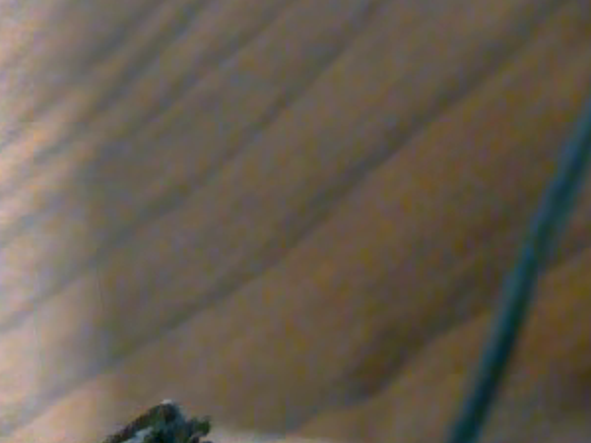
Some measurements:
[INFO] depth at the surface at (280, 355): 11 cm.
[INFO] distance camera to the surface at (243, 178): 10 cm.
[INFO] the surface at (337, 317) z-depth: 10 cm.
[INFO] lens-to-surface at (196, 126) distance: 11 cm.
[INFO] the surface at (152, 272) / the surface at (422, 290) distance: 4 cm.
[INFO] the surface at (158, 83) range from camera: 11 cm.
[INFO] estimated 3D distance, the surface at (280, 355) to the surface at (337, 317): 1 cm.
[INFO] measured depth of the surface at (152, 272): 11 cm.
